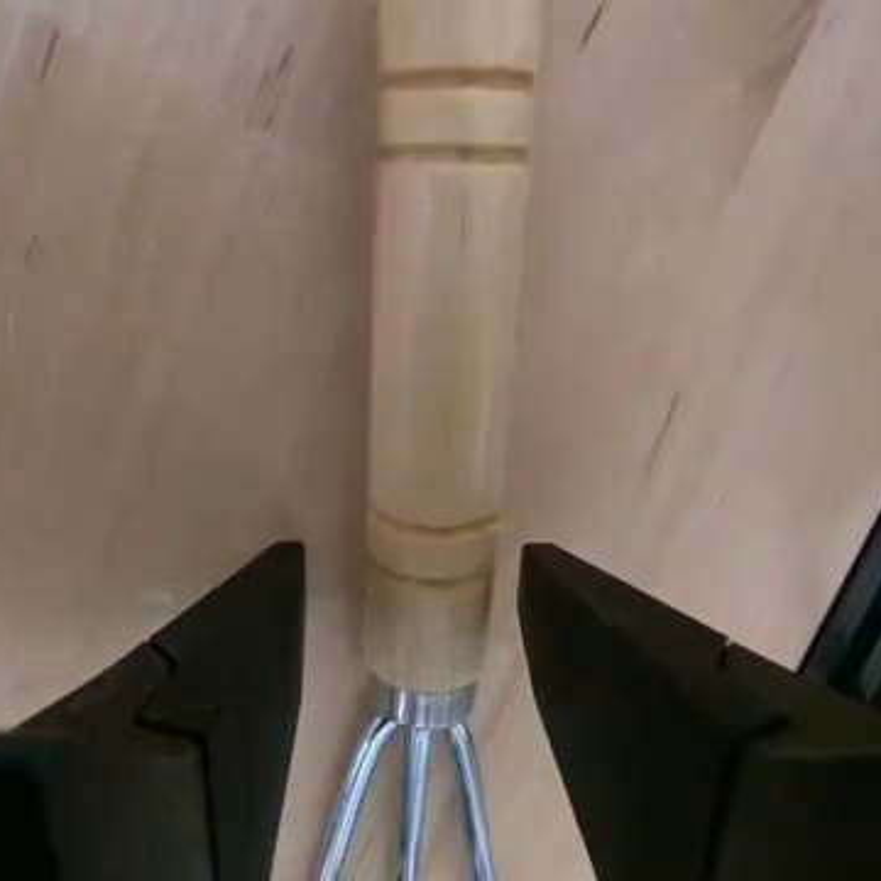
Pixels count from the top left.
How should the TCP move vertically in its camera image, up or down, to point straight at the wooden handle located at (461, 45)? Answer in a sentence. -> From the wrist cam's viewpoint, getting the tool on the wooden handle means going up.
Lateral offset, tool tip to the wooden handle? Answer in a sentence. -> Laterally, the wooden handle lies away from the gripper tips by 0.002 meters right.
